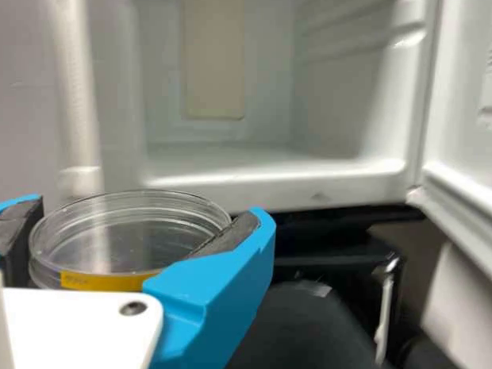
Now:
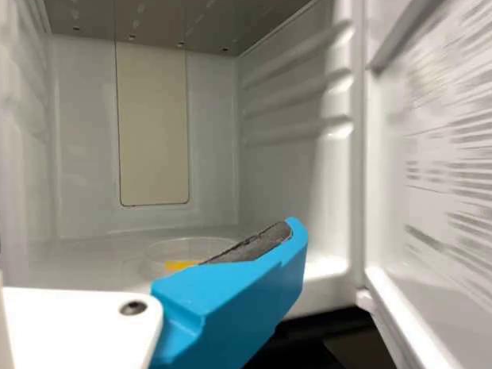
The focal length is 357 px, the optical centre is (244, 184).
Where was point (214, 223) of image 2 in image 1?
[267, 138]
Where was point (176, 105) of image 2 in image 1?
[237, 18]
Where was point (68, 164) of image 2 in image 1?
[139, 73]
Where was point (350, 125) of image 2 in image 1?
[421, 31]
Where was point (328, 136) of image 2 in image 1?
[397, 44]
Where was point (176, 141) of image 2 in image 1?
[236, 55]
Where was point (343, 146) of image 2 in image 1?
[411, 52]
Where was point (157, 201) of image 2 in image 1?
[216, 113]
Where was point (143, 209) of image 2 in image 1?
[203, 121]
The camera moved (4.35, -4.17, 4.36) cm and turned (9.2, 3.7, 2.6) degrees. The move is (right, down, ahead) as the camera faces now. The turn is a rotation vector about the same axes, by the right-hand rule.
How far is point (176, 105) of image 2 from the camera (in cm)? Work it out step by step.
In image 1: (237, 18)
Lens distortion: small
Corrected for the turn = (237, 18) rotated by (-9.2, -3.7, -2.6) degrees = (209, 84)
Shift in x = 209 - 176 = 33 px
Pixels from centre = 209 - 244 = -35 px
Depth = (focal length × move right - pixels from centre × move ahead) / shift = (357 × 4.35 - (-35) × 4.36) / 33 = (1552.95 - (-152.6)) / 33 = 1705.55 / 33 = 51.7 cm
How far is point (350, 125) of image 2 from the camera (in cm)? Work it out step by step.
In image 1: (421, 31)
Lens distortion: small
Corrected for the turn = (421, 31) rotated by (-9.2, -3.7, -2.6) degrees = (379, 92)
Shift in y = 92 - 125 = -33 px
Pixels from centre = 92 - 184 = -92 px
Depth = (focal length × move down - pixels from centre × move ahead) / shift = (357 × (-4.17) - (-92) × 4.36) / (-33) = (-1488.69 - (-401.12)) / (-33) = -1087.57 / (-33) = 33.0 cm
